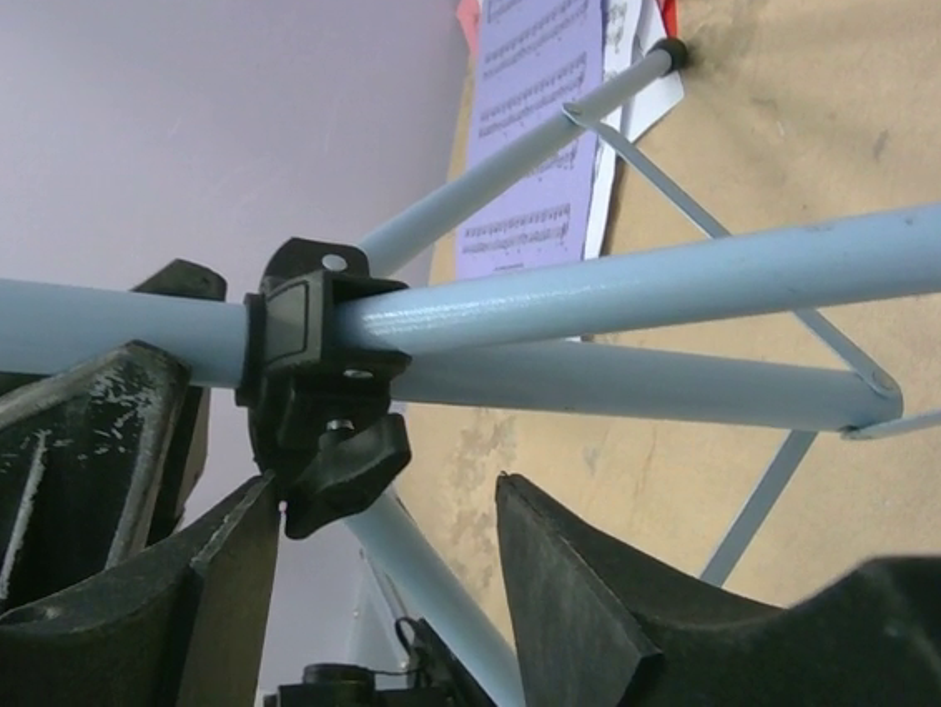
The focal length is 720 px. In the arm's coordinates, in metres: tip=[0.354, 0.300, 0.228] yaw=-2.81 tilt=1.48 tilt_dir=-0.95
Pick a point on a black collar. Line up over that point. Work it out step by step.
Black collar: at (300, 325)
Spot straight below the gripper: (387, 494)
Error right in the picture ≈ 0.017 m, ignoring height (the point only appears left of the landing spot because of the viewpoint)
Error up in the picture ≈ 0.026 m
Picture right, in the arm's axes = (cos(yaw), sin(yaw)) = (cos(-2.81), sin(-2.81)) = (-0.946, -0.326)
Picture up, in the arm's axes = (-sin(yaw), cos(yaw)) = (0.326, -0.946)
Move = error right · picture right + error up · picture up = 0.017 · (-0.946, -0.326) + 0.026 · (0.326, -0.946) = (-0.008, -0.030) m
Target = tip + move = (0.354, 0.300) + (-0.008, -0.030) = (0.346, 0.270) m
Length of the move = √((-0.008)² + (-0.030)²) = 0.031 m
Lined up before the move (within 0.02 m)? 0.031 ≥ 0.02, so no
